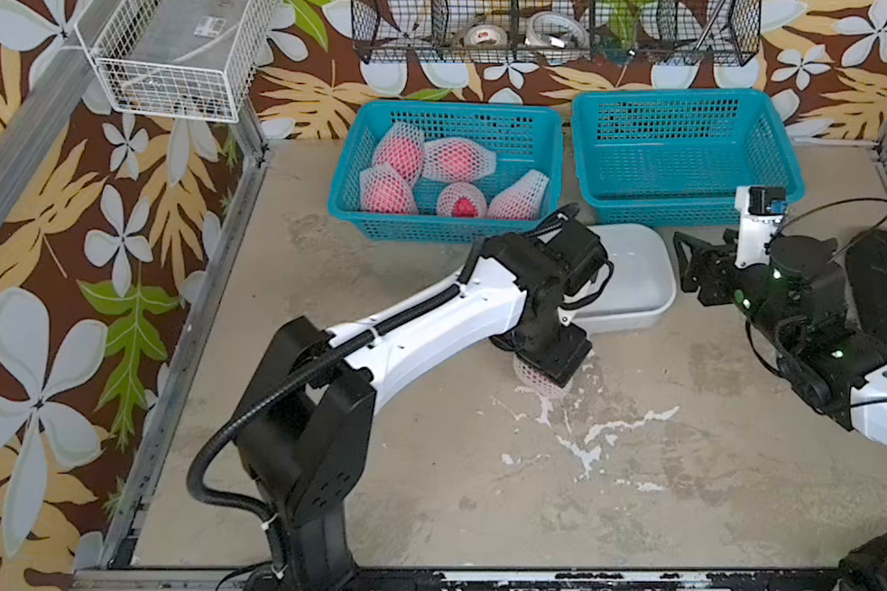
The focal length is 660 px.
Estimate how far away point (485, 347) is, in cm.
97.2
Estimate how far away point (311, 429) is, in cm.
46.2
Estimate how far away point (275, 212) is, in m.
1.136
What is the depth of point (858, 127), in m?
1.251
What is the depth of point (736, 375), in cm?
94.8
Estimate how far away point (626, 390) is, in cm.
93.0
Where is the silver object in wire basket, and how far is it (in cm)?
(556, 28), 100.8 cm
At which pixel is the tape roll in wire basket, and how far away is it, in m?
(480, 34), 0.980 m
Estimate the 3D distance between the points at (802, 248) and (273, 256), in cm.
80.9
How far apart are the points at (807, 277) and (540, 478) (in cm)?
45.3
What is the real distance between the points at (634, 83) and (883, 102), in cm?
45.8
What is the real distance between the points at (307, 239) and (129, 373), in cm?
31.5
